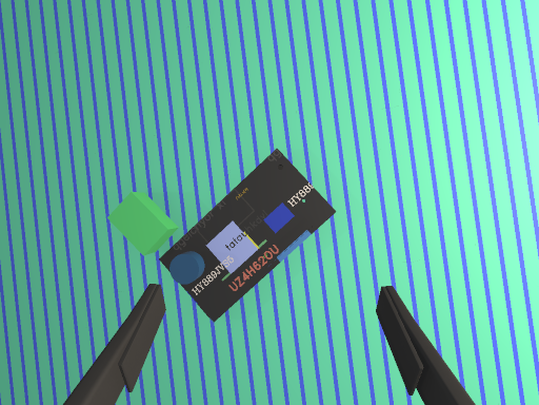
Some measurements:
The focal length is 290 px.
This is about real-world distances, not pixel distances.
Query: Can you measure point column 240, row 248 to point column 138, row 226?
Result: 5.3in
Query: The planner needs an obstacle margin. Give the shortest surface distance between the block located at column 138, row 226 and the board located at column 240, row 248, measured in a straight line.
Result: 0.5in
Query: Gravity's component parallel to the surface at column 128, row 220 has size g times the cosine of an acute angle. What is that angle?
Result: 90 degrees
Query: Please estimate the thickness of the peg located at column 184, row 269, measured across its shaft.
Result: 1.5in
